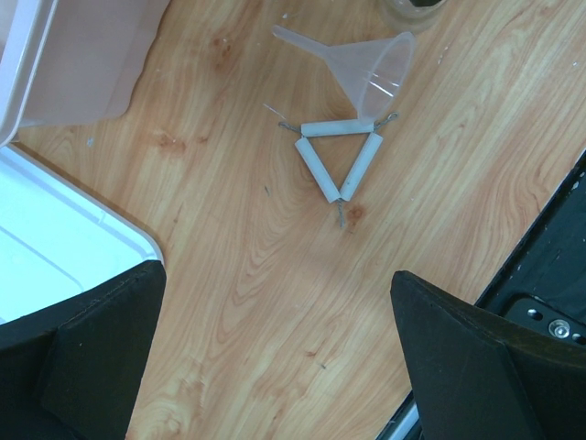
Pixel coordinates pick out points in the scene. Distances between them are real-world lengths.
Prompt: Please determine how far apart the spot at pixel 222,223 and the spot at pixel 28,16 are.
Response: 19.9 centimetres

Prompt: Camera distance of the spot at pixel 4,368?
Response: 6.2 centimetres

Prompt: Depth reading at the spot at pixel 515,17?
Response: 27.4 centimetres

